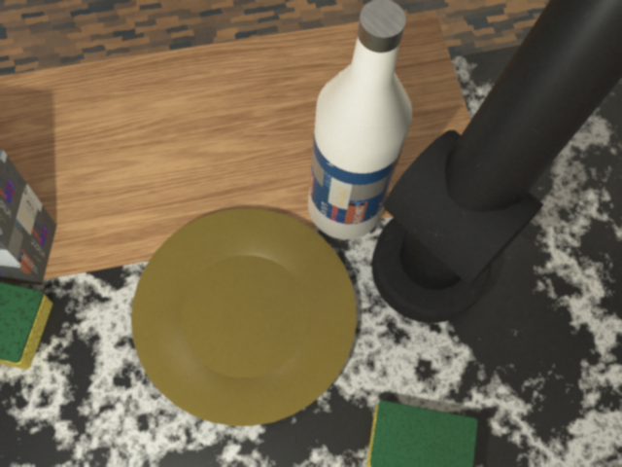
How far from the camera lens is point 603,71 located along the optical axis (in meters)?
0.46

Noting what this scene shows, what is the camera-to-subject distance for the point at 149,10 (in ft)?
5.43

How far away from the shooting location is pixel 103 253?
2.451ft

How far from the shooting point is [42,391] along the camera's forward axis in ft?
2.29

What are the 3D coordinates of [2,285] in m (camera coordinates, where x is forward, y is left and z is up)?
(0.695, 0.281, -0.047)

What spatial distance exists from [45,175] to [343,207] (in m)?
0.31

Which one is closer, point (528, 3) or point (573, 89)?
point (573, 89)

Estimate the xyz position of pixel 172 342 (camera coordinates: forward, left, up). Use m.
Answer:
(0.708, 0.128, -0.101)

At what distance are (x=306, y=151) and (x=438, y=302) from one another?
0.21 meters

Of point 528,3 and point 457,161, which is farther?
point 528,3

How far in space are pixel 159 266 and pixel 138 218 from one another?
6.2 centimetres

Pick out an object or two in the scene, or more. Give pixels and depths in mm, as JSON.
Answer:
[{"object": "bottle", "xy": [361, 129], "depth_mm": 575}]

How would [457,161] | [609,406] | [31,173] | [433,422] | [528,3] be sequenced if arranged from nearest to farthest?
[457,161]
[433,422]
[609,406]
[31,173]
[528,3]

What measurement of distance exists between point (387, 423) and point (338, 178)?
0.22 meters

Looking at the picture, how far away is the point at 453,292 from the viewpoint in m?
0.71

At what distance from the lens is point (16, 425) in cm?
68.5

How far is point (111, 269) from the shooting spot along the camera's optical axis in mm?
741

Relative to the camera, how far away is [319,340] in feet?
2.34
